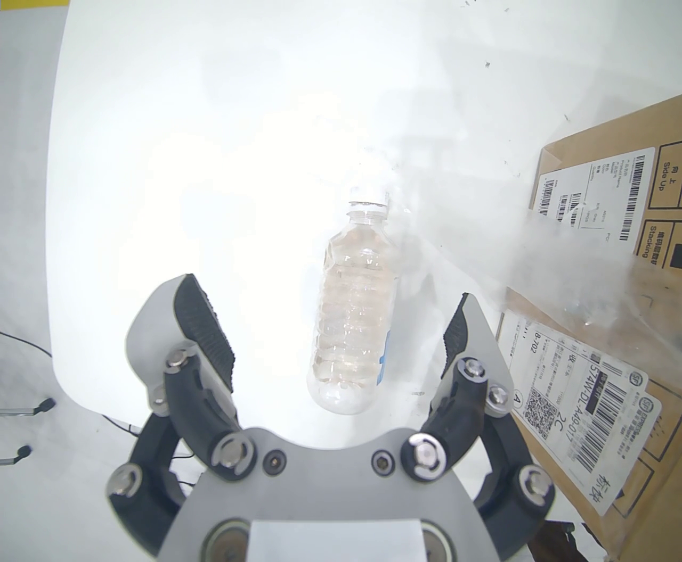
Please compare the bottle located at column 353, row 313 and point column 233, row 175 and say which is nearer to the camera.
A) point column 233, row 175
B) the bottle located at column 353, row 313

B)

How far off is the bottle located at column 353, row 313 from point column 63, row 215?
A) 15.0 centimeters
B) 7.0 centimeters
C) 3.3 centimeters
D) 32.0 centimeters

D)

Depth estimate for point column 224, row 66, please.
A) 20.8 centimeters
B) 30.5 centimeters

A)

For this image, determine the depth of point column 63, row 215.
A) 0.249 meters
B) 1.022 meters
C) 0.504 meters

A)

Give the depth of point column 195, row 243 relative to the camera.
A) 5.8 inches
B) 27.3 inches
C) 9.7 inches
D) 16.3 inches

C)

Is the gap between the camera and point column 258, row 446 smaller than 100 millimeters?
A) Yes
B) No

A)

